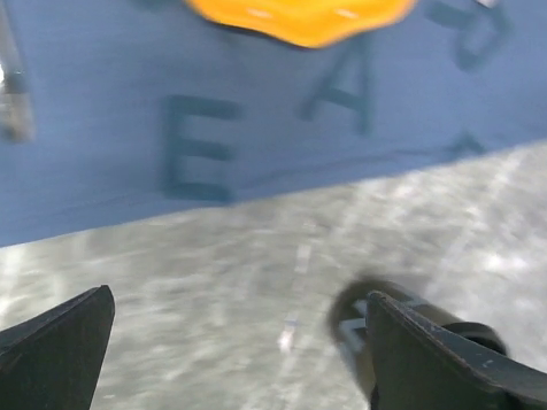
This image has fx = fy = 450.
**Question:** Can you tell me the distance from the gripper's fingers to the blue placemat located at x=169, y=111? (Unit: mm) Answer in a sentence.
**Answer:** The distance separating the blue placemat located at x=169, y=111 from the fingertips is 129mm.

